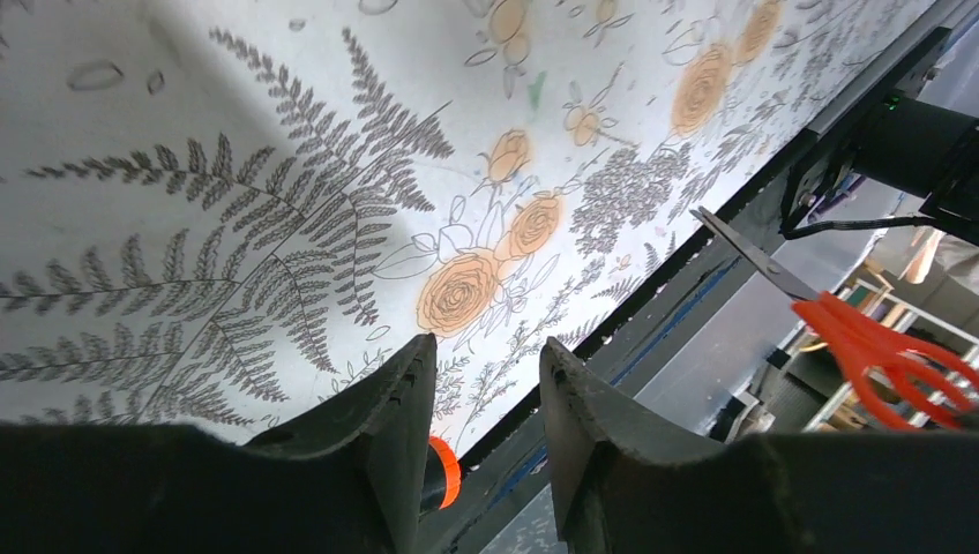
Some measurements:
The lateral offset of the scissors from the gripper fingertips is 10cm to the right.
